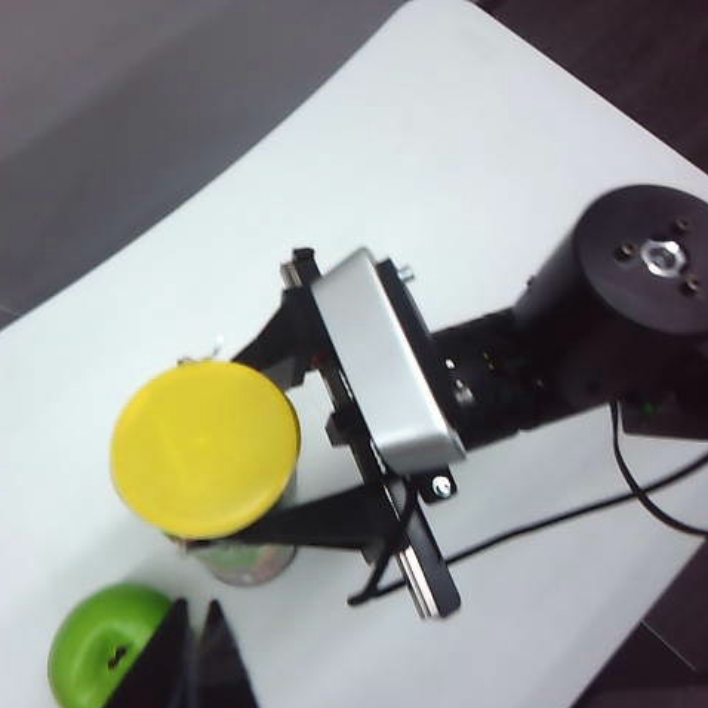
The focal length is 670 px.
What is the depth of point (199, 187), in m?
1.19
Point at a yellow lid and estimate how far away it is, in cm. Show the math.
Pixel: (206, 440)
Edge pixels: (155, 525), (254, 371)
Size in pixels = sqrt((254 - 155)^2 + (525 - 371)^2) = 183 px
Actual size: about 7.0 cm
Distance = focal length * actual size / size in pixels = 670 * 7.0 / 183 = 25.6 cm
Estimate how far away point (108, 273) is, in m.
0.52
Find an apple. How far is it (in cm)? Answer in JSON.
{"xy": [107, 630], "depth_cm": 36.7}
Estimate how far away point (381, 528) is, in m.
0.26
